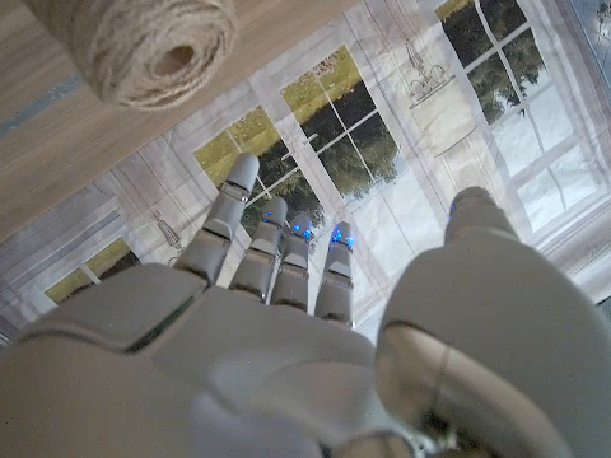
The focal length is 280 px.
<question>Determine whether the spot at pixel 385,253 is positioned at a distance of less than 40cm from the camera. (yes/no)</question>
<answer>no</answer>
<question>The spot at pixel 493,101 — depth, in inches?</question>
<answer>about 22.9in</answer>
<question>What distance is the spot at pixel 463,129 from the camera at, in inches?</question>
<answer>about 22.9in</answer>
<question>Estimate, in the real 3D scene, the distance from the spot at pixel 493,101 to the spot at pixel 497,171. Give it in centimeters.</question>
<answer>about 13.4cm</answer>
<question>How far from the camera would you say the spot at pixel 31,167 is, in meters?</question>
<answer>about 0.352m</answer>
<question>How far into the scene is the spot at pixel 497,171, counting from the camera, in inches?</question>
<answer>about 23.7in</answer>
